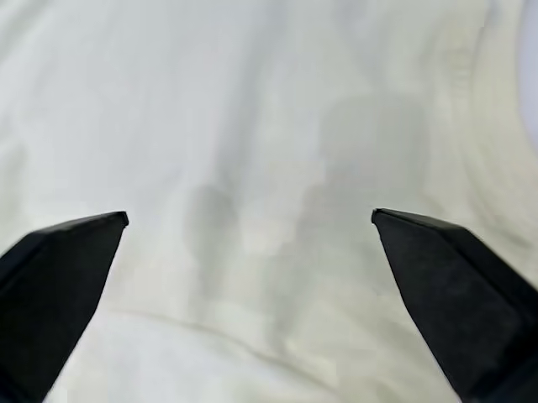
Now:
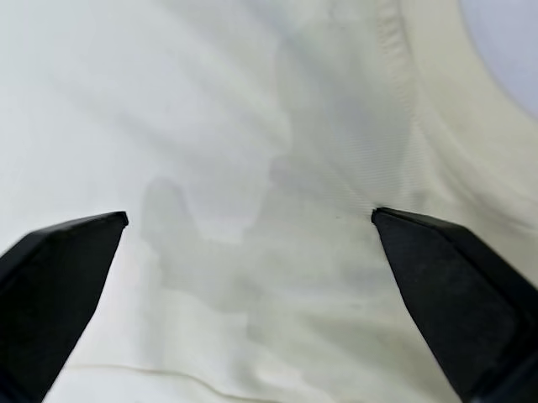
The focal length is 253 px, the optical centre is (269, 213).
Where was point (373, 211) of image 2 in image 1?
on the gripper
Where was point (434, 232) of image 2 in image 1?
on the gripper
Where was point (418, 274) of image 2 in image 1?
on the gripper
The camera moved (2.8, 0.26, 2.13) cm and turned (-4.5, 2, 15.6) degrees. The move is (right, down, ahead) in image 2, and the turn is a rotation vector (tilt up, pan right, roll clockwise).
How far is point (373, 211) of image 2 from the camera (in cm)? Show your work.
Same point in image 1: it moves with the camera, so can't triangulate
Depth by eye ≈ 10.0 cm
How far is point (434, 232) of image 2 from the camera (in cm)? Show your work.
Same point in image 1: it moves with the camera, so can't triangulate
Depth by eye ≈ 6.6 cm
